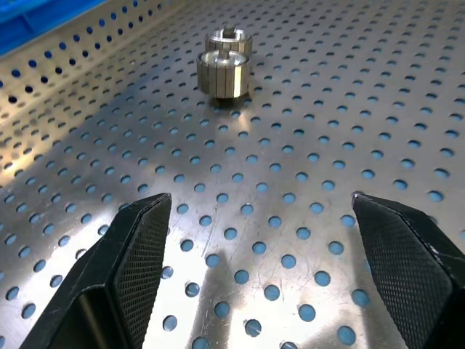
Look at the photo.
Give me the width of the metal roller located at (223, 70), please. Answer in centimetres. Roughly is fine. Probably around 3 cm.
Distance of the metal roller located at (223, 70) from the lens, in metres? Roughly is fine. I'd estimate 0.18 m.
